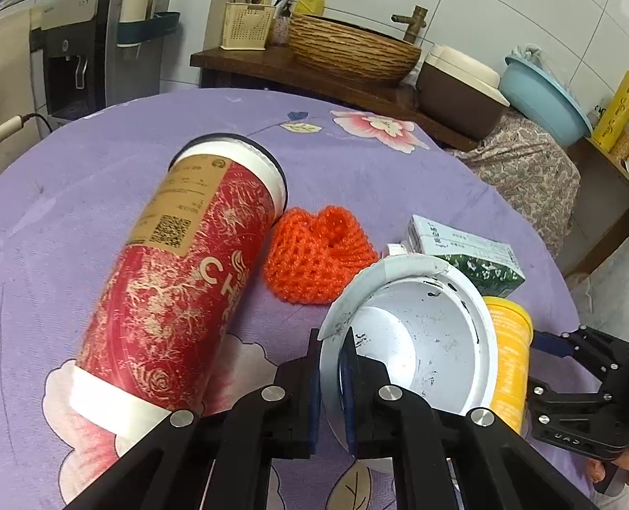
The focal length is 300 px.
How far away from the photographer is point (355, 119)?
1.282 ft

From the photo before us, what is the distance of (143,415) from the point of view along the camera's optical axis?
0.291 ft

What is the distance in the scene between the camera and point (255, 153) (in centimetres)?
17.4

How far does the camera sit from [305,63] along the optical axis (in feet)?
2.193

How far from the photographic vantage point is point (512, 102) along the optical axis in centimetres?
62.7

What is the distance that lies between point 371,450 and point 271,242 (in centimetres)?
16.2

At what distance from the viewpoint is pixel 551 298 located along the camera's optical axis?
268 millimetres

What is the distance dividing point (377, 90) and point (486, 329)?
2.332 ft

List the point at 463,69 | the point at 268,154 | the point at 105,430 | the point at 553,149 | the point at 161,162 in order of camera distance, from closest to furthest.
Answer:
the point at 105,430, the point at 268,154, the point at 161,162, the point at 463,69, the point at 553,149

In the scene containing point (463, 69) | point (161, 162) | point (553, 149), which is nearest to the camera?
point (161, 162)

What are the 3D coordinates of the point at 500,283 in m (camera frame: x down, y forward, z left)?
(0.024, 0.222, -0.162)

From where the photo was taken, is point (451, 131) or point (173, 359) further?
point (451, 131)

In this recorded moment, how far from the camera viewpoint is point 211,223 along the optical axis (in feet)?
0.455

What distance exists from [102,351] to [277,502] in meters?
0.117

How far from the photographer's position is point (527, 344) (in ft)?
0.484

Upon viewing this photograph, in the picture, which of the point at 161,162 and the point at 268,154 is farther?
the point at 161,162

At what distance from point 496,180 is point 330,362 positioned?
742 mm

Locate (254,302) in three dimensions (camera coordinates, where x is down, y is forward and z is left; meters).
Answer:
(0.032, 0.196, 0.041)

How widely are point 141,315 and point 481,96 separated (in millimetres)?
703

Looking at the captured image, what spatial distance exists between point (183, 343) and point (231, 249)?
5.3 centimetres

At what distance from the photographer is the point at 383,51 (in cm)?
57.4

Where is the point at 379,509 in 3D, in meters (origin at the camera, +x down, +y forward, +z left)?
(0.149, 0.122, -0.035)

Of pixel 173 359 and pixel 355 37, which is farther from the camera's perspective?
pixel 355 37
